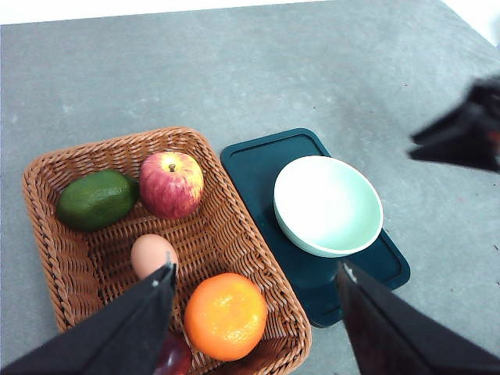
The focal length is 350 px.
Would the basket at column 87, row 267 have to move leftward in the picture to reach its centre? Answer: no
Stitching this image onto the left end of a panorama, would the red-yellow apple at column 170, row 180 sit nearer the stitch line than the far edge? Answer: no
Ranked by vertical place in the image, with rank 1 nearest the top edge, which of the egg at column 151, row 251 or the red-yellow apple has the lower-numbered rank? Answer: the red-yellow apple
